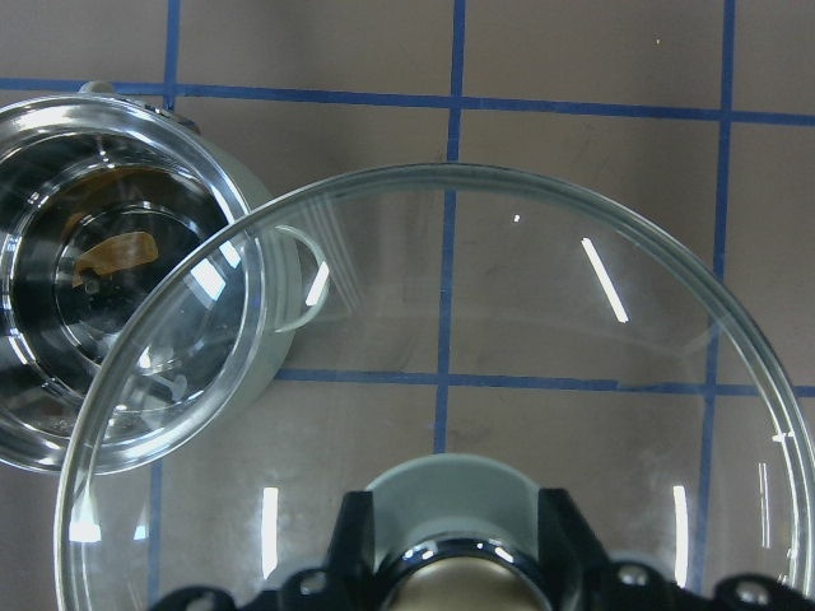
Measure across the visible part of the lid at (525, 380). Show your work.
True size: about 22.6 cm
Edge pixels: (91, 391), (783, 375)
Apparent size = sqrt((783 - 91)^2 + (391 - 375)^2) = 692 px
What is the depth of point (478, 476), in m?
0.16
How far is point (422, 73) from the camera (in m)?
0.50
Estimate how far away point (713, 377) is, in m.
0.51
